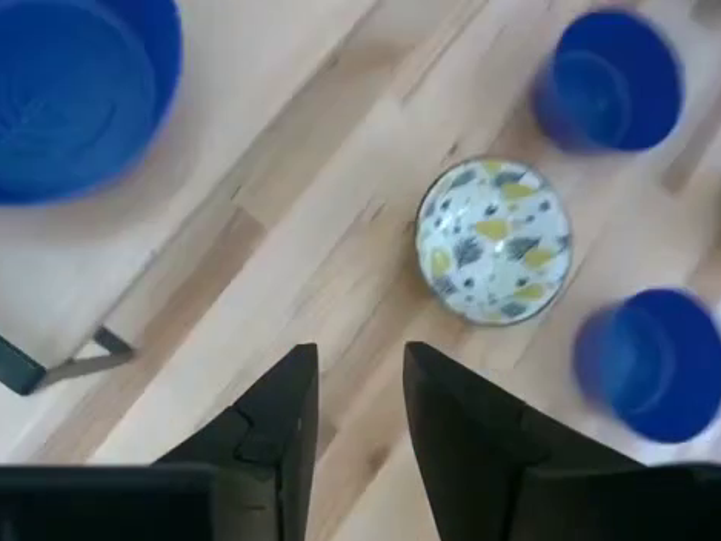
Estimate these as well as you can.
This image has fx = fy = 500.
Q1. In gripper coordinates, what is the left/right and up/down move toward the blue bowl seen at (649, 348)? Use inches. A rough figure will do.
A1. Aligning the claw with the blue bowl seen at (649, 348) in the end effector's frame takes 11 inches to the right and 6 inches down.

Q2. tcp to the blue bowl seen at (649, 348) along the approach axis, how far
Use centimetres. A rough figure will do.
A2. I'd say 30 centimetres.

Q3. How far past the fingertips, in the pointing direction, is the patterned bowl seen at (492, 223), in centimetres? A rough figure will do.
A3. The patterned bowl seen at (492, 223) is 30 centimetres ahead.

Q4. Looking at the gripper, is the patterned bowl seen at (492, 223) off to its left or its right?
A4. Easy: right.

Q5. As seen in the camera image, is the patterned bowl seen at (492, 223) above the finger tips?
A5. Yes.

